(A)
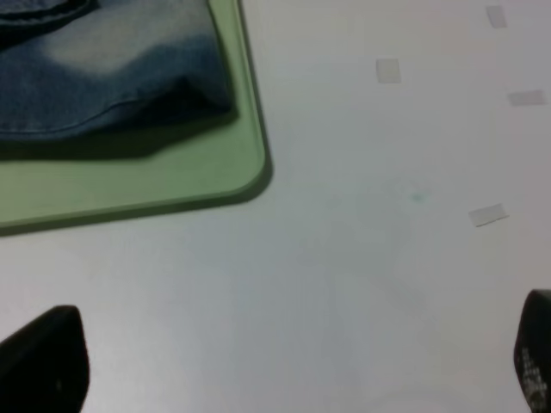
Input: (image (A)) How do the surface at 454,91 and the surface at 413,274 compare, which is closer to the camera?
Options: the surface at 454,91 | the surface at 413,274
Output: the surface at 413,274
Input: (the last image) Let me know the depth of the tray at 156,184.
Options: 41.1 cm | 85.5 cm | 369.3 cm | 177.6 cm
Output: 41.1 cm
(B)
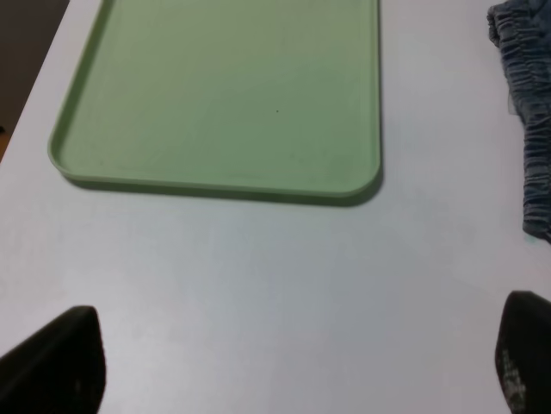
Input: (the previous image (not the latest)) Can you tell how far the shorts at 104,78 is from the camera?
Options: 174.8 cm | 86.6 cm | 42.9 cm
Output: 42.9 cm
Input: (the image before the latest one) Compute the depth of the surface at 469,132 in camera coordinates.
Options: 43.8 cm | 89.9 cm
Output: 43.8 cm
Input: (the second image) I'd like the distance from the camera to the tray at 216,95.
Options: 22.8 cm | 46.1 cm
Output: 46.1 cm
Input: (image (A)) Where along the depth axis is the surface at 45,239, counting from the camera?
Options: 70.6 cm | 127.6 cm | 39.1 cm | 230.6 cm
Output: 39.1 cm
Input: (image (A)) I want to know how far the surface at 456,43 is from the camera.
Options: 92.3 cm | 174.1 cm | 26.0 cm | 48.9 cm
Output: 48.9 cm
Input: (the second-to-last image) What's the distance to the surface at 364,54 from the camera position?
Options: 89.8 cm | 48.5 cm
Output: 48.5 cm
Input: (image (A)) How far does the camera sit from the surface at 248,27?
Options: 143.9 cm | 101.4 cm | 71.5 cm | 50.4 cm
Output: 50.4 cm
